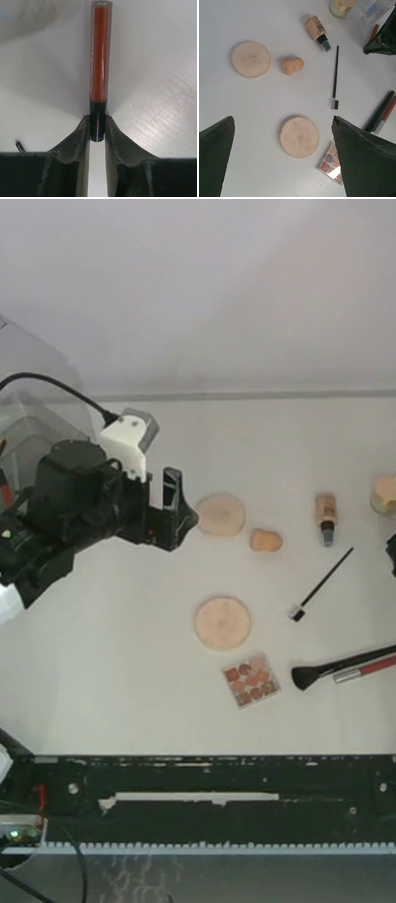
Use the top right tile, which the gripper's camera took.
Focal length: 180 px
> Test item: indicate whether the palette at (331, 162) is located left or right of the gripper.
right
> Which way to the sponge at (292, 65) from the tool tip, left or right?
right
> Along the viewing direction, how far away is the sponge at (292, 65)? [cm]
39.7cm
> Approach-axis distance from fingertips to the palette at (331, 162), please. [cm]
6.1cm
